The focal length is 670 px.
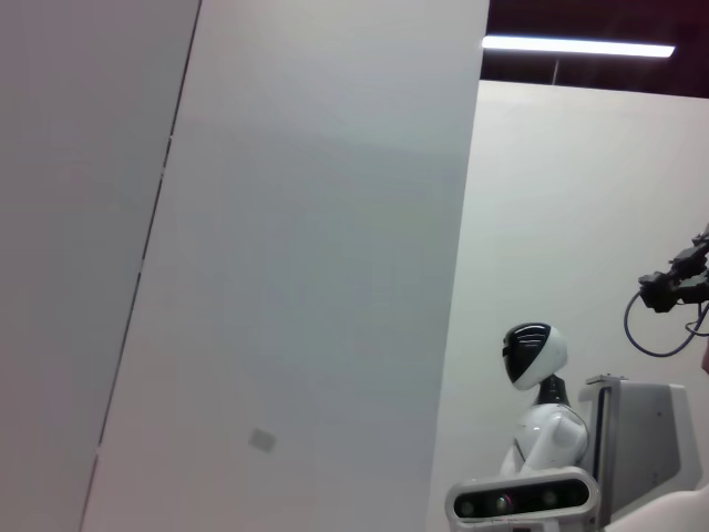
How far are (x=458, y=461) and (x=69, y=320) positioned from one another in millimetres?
2157

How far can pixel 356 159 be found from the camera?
88.0 cm

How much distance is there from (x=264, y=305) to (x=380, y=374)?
0.554 feet

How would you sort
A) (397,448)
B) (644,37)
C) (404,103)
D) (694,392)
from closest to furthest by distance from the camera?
(397,448)
(404,103)
(694,392)
(644,37)

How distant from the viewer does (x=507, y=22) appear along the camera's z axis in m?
3.878

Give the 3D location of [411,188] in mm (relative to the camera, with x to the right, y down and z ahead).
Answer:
(82, -103, 862)

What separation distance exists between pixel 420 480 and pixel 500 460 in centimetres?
198.1

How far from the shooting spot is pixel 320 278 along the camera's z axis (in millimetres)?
846

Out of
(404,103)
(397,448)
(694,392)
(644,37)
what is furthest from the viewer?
(644,37)

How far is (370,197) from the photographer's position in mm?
866

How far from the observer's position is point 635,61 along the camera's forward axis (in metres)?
3.938

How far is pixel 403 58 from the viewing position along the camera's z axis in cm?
90.9

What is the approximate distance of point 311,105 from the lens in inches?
35.64

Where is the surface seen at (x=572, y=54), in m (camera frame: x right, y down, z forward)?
(1.305, -1.245, 3.951)

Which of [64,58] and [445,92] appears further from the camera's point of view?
[445,92]

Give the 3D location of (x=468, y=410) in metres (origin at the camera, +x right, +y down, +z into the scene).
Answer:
(0.481, 0.564, 2.693)

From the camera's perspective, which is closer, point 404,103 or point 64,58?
point 64,58

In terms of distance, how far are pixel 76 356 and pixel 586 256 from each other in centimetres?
248.4

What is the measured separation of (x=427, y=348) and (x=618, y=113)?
2601mm

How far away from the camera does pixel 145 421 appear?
0.824 metres

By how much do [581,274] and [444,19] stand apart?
213.2 centimetres

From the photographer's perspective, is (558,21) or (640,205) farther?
(558,21)

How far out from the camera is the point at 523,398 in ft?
8.903
